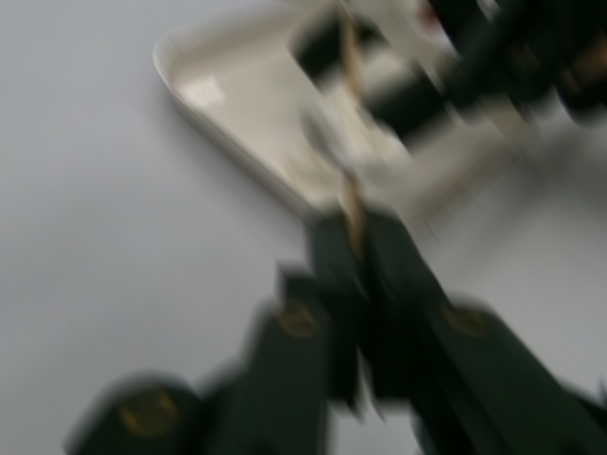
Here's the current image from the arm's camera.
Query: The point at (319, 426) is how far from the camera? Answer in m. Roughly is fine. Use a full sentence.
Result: Along the camera's viewing axis, the point at (319, 426) is 0.05 m out.
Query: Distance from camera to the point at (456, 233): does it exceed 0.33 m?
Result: No
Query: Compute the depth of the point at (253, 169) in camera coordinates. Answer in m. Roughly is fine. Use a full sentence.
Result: The z-distance from the camera to the point at (253, 169) is 0.19 m.
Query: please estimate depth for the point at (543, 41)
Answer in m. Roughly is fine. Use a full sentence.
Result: Measured from the camera, the point at (543, 41) is 0.14 m away.
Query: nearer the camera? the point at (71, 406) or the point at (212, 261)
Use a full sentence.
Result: For the point at (71, 406) versus the point at (212, 261), closer to the camera is the point at (71, 406).
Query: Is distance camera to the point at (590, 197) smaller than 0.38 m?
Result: Yes
